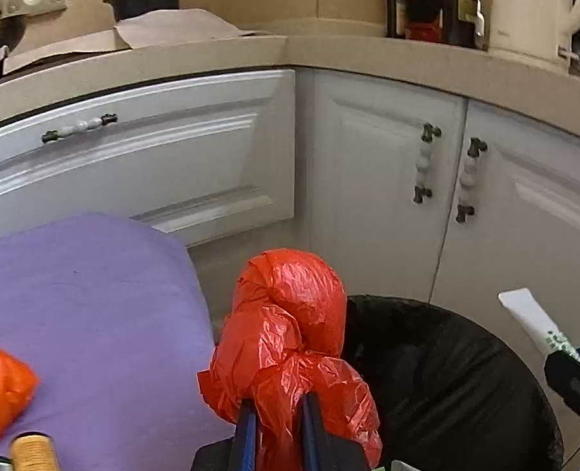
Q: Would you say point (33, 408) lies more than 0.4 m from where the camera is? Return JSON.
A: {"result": false}
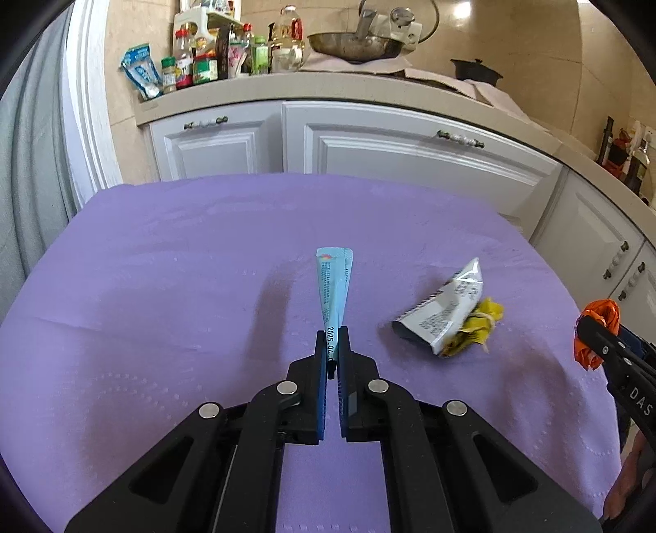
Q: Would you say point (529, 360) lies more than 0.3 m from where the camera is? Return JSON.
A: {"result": false}
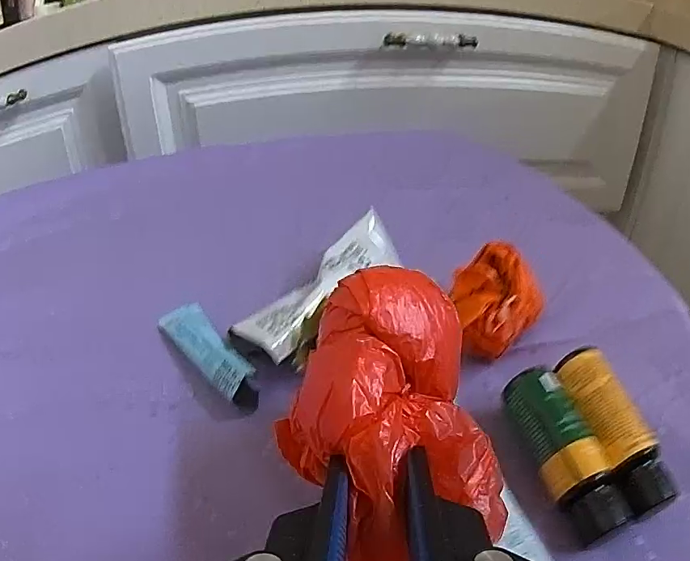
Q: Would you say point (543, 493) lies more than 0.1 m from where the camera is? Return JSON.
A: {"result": true}
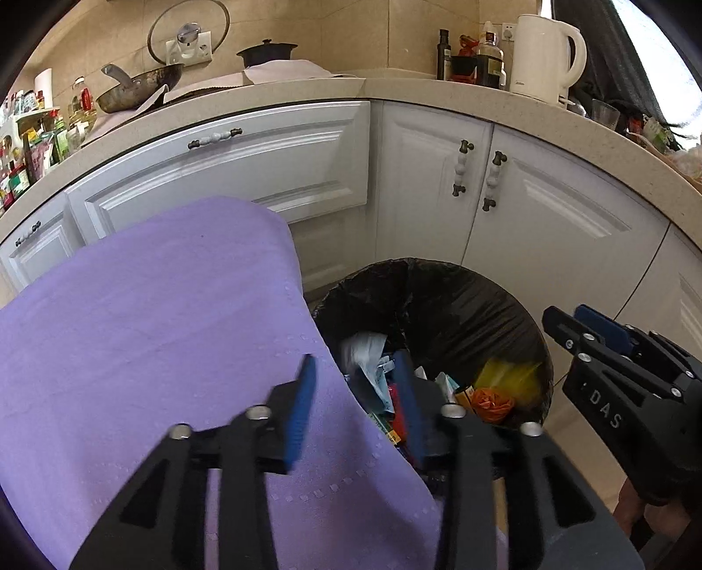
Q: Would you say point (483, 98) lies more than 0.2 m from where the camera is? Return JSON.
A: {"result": true}
